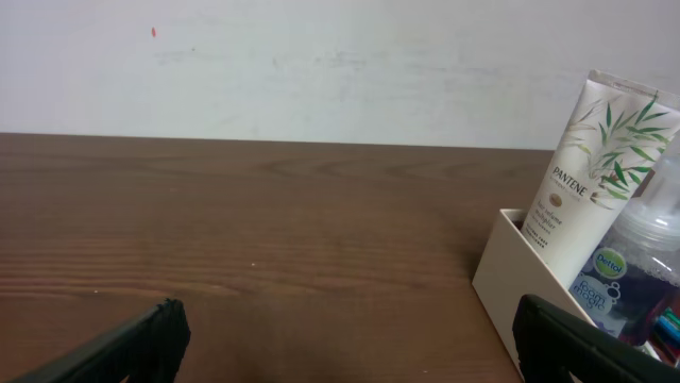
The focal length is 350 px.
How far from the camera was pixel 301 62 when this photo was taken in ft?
1.81

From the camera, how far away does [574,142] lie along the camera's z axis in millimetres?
243

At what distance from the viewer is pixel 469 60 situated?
57.6cm

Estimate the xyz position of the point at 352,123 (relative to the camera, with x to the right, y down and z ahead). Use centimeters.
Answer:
(1.7, -12.2, 61.5)

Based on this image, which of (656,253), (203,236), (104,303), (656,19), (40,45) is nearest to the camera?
(656,253)

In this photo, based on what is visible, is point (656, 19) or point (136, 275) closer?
point (136, 275)

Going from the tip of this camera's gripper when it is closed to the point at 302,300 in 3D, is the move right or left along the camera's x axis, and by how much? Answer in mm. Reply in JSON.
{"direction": "left", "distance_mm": 36}

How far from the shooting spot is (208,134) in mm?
598

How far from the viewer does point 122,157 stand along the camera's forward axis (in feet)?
1.70

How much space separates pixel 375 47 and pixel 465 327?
433mm

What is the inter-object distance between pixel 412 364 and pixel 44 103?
0.66 meters

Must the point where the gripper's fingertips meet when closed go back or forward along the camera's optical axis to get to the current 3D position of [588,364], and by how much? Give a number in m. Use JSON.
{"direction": "back", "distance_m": 0.028}

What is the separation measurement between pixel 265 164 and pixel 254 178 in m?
0.05

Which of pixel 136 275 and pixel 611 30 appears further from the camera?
pixel 611 30

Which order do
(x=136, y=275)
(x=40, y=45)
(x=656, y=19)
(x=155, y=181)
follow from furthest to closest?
(x=656, y=19)
(x=40, y=45)
(x=155, y=181)
(x=136, y=275)

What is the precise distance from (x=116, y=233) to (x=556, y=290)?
0.41 m

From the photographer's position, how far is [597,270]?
27.0 centimetres

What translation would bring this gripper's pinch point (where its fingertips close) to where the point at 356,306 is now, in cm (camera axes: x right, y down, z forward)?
(1.3, 6.9, 21.7)

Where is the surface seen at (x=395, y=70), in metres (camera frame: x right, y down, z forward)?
(0.088, -0.203, 0.573)

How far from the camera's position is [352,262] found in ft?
1.19

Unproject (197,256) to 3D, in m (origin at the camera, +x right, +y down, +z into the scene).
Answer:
(-0.148, 0.065, 0.350)

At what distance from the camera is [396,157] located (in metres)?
0.60

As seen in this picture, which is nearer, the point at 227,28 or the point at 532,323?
the point at 532,323

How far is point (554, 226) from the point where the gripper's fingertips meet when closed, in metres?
0.22

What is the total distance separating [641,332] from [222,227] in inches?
15.69

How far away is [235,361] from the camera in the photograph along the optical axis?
0.26 meters

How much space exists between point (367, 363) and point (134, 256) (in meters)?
0.25
